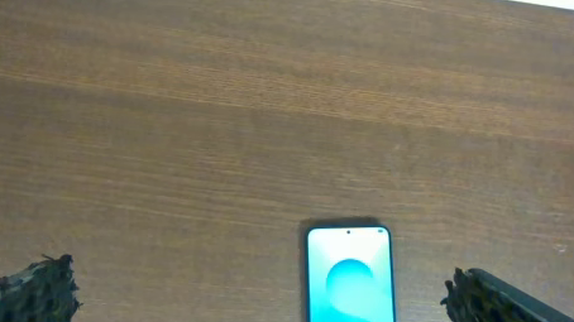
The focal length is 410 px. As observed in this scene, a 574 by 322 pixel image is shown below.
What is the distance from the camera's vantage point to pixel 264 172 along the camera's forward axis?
37.3cm

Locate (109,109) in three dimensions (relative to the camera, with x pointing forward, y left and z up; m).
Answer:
(0.360, 0.160, 0.047)

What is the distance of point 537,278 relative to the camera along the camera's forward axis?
39.7cm

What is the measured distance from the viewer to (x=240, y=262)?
1.178ft

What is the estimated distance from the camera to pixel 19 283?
0.08 metres

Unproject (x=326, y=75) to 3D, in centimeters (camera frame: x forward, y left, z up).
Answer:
(39.4, -3.8, 8.3)

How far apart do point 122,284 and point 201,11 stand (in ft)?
0.84

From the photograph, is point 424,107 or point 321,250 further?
point 424,107

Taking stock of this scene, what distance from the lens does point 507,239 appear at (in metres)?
0.40

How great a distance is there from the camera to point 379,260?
366 mm

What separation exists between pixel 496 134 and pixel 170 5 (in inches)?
13.48

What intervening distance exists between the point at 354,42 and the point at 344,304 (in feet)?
0.80

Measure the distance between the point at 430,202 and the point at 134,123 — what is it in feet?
0.93

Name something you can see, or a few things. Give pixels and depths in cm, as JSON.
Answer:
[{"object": "phone", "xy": [352, 303], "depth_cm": 35.9}]

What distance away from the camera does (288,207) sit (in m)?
0.37

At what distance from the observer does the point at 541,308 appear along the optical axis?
0.08m

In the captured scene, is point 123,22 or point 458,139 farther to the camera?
point 458,139

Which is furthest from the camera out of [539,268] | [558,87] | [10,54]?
[558,87]
